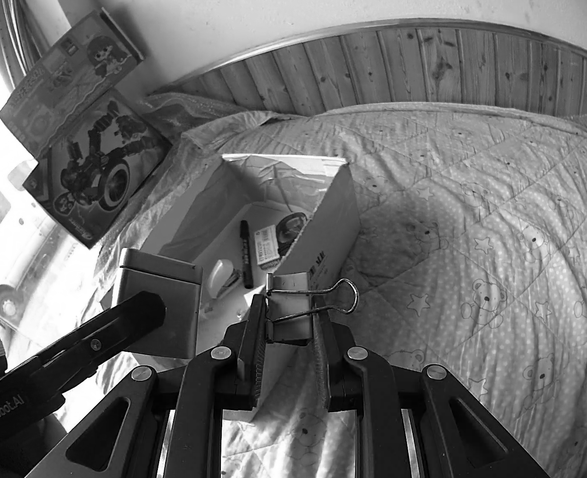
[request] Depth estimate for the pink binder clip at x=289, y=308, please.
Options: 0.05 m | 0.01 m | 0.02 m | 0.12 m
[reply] 0.12 m
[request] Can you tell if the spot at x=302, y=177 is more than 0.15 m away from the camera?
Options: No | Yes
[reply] Yes
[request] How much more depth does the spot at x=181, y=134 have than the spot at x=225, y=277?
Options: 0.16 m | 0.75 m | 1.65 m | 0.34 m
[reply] 0.34 m
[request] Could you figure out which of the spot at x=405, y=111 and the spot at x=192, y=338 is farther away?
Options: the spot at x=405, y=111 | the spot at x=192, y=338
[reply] the spot at x=405, y=111
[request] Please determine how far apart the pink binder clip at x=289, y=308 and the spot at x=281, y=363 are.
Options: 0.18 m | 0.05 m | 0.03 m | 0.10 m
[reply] 0.18 m
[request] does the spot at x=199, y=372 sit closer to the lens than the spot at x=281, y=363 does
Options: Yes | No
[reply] Yes
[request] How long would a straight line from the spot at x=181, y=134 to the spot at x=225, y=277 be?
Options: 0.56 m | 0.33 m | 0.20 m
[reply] 0.56 m
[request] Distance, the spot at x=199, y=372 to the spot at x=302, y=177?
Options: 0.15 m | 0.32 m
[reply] 0.32 m
